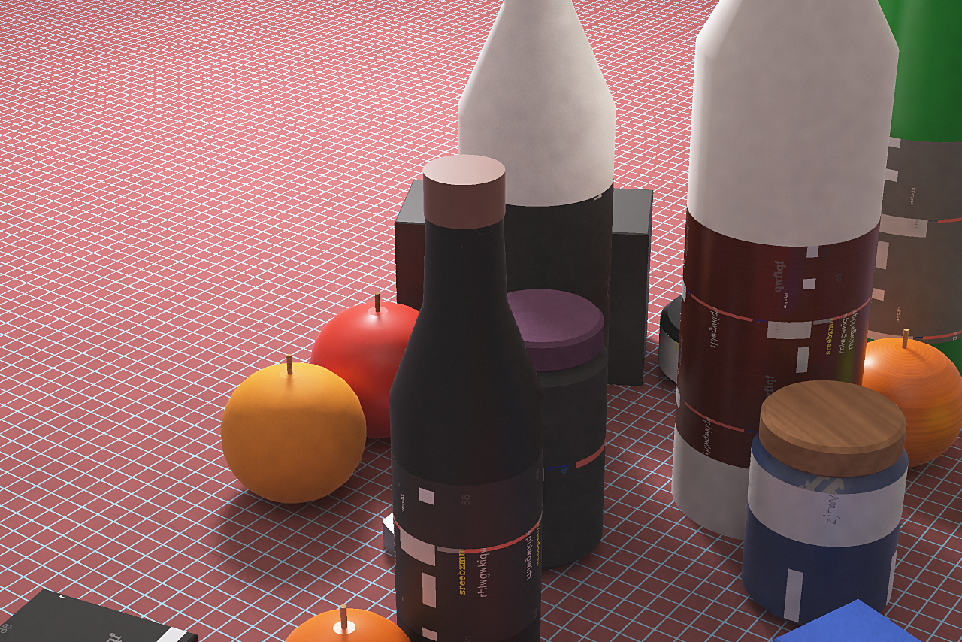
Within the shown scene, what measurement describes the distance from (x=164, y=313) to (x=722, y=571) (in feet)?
1.344

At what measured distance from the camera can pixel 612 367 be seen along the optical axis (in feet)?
3.059

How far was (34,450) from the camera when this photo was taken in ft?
2.878

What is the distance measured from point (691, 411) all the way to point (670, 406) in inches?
4.82

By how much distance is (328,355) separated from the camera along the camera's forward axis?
85.7 cm

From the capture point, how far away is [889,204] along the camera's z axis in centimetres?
86.3

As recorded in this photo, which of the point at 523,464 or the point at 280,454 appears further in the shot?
the point at 280,454

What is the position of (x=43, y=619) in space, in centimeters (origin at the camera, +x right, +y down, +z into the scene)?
(-18.3, 12.5, 69.6)

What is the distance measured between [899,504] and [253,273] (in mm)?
493

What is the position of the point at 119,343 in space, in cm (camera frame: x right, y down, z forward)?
(-21.3, 1.3, 98.6)

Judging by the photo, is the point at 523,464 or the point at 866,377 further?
the point at 866,377

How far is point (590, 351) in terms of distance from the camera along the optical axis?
73.4cm

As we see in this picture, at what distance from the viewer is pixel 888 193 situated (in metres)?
0.861

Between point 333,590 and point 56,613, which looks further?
point 333,590

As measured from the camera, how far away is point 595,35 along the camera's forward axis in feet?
5.006

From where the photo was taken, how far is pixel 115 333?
3.273 ft

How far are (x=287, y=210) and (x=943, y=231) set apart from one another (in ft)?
1.579

